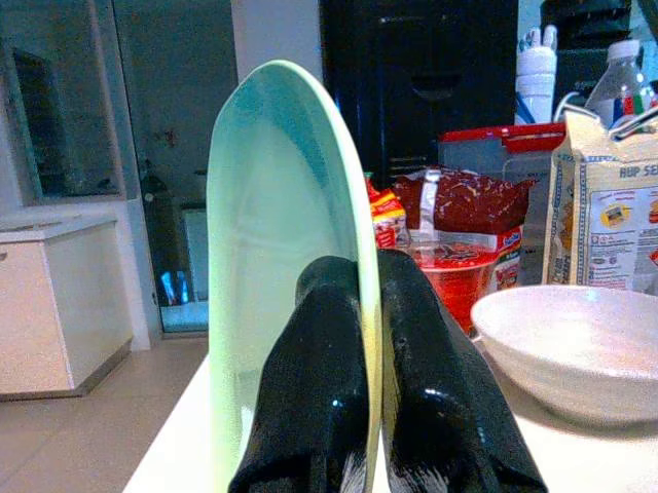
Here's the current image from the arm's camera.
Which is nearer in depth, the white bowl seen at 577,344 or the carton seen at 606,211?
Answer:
the white bowl
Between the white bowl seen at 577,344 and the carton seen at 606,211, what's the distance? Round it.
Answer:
6 inches
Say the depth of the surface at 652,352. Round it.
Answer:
12 inches
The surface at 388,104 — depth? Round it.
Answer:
25 inches
